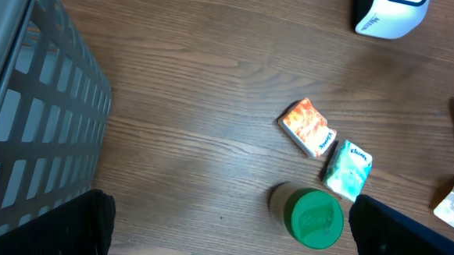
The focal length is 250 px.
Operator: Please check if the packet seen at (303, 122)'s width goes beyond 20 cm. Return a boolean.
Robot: False
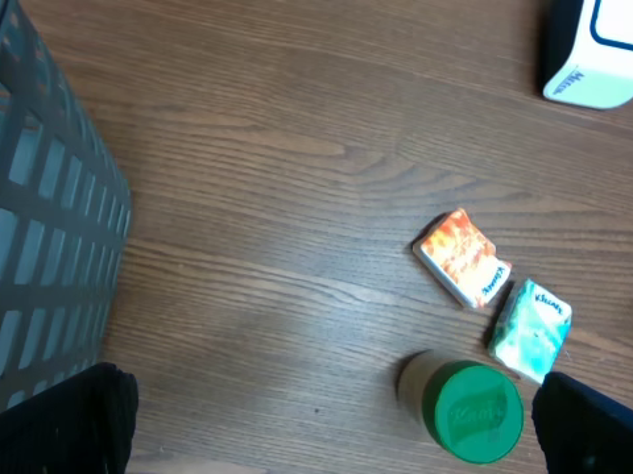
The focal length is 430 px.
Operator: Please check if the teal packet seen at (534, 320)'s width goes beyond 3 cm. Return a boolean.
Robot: True
